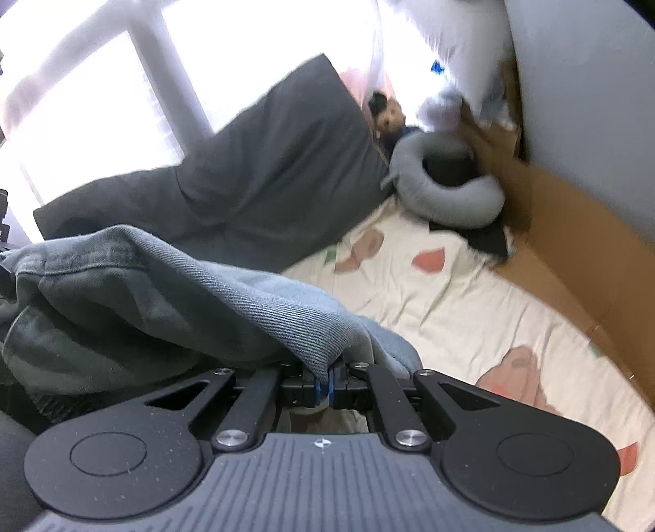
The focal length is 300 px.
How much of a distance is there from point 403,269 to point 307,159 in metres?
0.338

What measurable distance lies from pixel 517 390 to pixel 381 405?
46.4 cm

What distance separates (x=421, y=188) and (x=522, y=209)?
0.255 metres

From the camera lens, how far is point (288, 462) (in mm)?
49

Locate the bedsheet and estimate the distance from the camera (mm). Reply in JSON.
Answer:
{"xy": [450, 311], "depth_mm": 543}

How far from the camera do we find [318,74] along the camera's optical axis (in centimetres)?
60.8

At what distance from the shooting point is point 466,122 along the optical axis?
0.608 m

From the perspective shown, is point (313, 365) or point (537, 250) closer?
point (313, 365)

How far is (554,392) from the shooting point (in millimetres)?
356

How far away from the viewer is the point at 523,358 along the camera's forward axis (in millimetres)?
421

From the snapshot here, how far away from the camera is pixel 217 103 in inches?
25.56

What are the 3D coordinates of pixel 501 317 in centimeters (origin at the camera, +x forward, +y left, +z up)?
(49.0, -33.0, -7.1)

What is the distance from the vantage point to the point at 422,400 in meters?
0.075

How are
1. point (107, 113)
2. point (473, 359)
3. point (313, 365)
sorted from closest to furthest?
point (313, 365) < point (473, 359) < point (107, 113)

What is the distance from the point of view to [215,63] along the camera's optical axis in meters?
0.583

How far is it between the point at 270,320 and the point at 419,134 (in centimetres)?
73.9

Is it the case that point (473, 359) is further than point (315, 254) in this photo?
No

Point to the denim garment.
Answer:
[172, 294]

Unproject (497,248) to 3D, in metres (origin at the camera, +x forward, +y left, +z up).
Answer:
(0.598, -0.388, 0.070)
